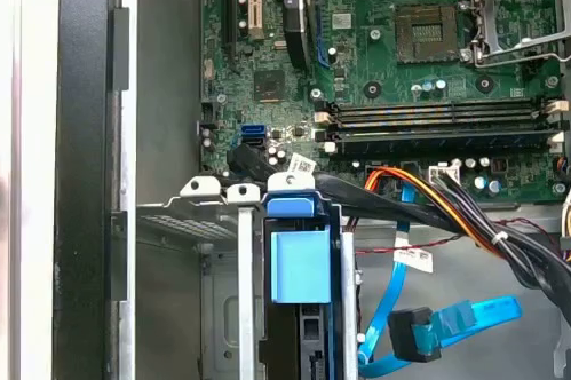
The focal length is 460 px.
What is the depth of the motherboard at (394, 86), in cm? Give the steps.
Physical size ≈ 24.3 cm
Endpoints: (203, 86), (561, 86)
Apparent size = 561 - 203 = 358 px
Depth = focal length · physical size / apparent size = 460 · 24.3 / 358 = 31.2 cm
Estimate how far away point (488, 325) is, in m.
0.19
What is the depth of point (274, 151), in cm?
30.2
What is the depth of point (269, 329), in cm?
16.9
